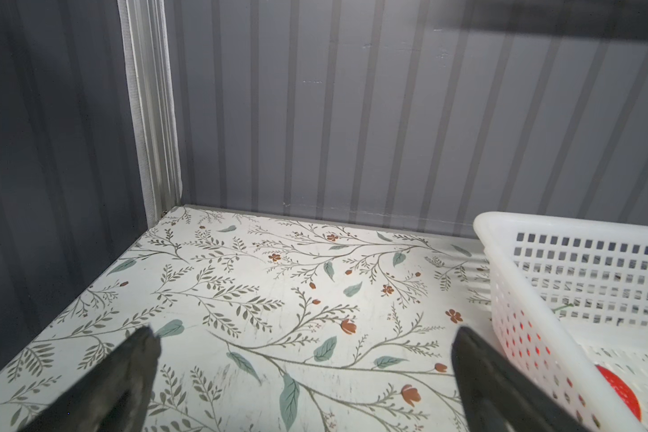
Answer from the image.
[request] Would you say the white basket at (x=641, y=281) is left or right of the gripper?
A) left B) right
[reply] B
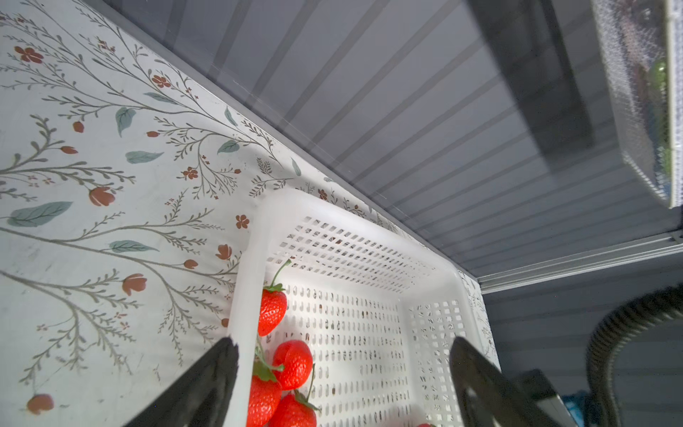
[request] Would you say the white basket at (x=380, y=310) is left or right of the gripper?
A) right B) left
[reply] A
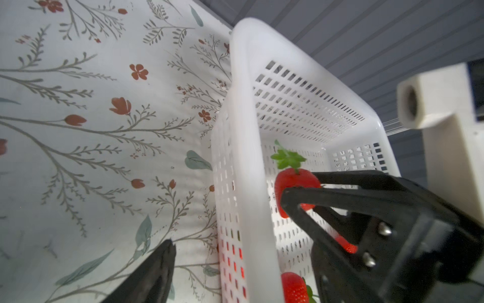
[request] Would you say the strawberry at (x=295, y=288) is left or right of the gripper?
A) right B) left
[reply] A
